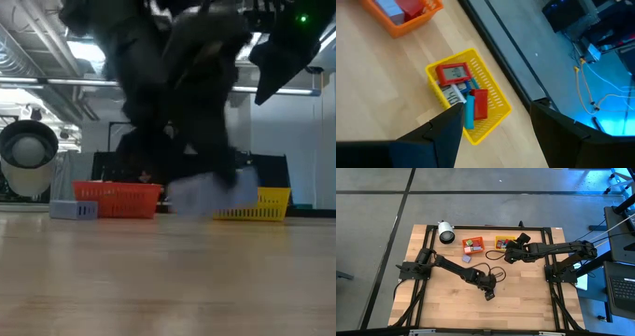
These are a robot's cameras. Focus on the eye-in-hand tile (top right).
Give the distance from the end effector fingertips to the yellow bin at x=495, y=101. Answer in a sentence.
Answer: The distance separating the yellow bin at x=495, y=101 from the fingertips is 8.6 inches.
